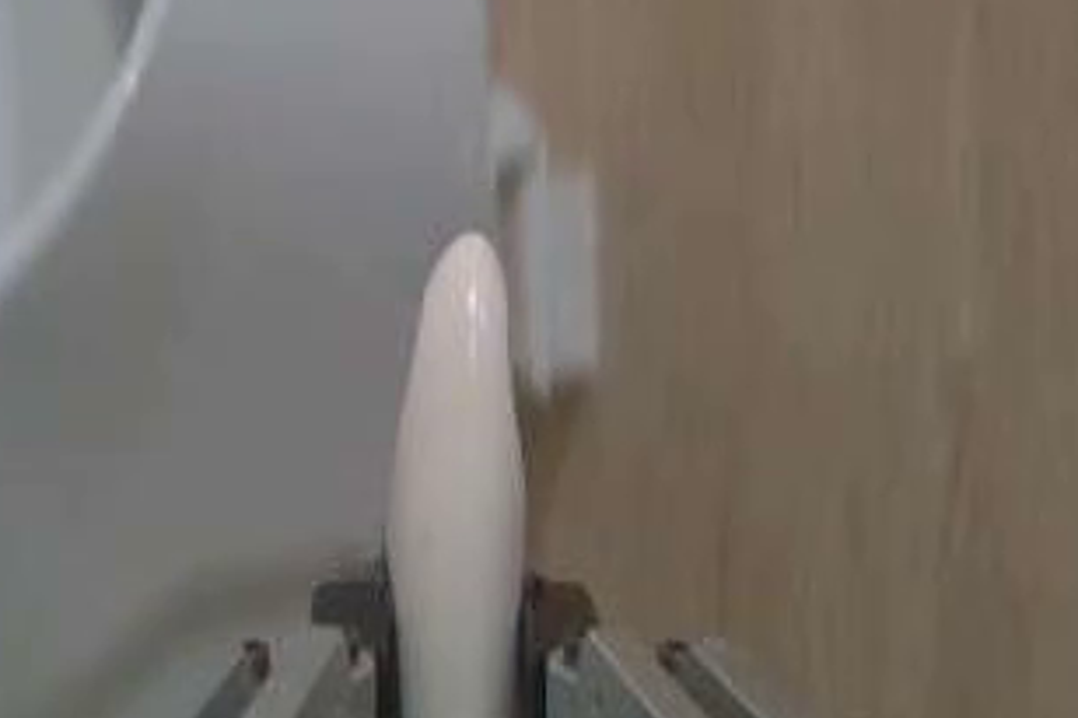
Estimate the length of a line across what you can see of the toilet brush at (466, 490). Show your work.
Actual size ~ 2.0 cm
Endpoints: (393, 490), (523, 490)
Apparent size = 523 - 393 = 130 px
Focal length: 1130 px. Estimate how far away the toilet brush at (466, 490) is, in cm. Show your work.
Depth = focal length * actual size / apparent size = 1130 * 2.0 / 130 = 17.4 cm
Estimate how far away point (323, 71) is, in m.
0.262
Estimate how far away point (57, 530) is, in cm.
23.1
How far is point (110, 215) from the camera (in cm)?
23.0
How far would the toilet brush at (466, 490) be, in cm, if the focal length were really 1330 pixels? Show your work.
Depth = focal length * actual size / apparent size = 1330 * 2.0 / 130 = 20.5 cm
